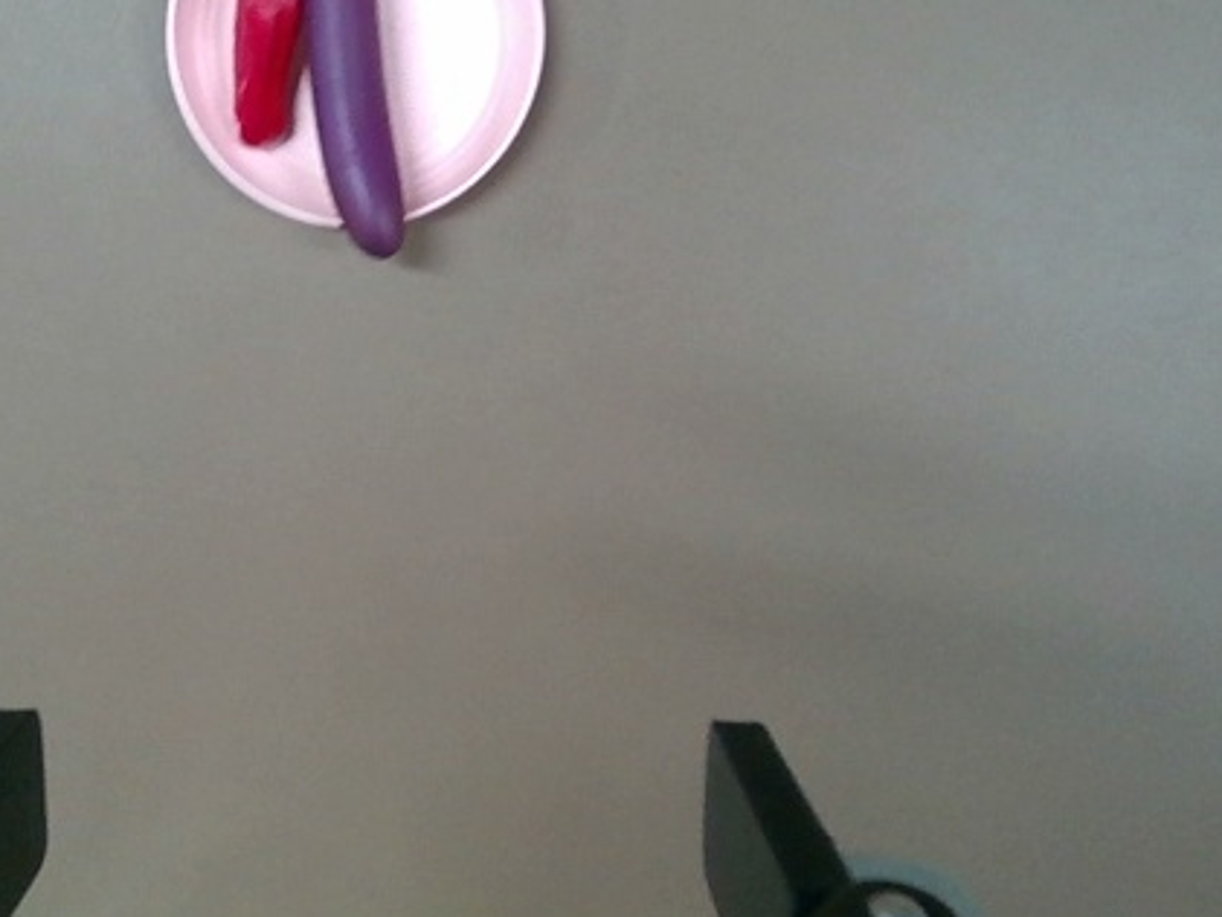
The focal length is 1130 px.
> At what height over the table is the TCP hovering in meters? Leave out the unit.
0.468
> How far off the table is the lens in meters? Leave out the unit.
0.623
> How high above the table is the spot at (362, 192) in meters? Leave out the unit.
0.053
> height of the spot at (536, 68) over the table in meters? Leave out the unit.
0.020
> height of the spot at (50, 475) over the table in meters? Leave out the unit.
0.000
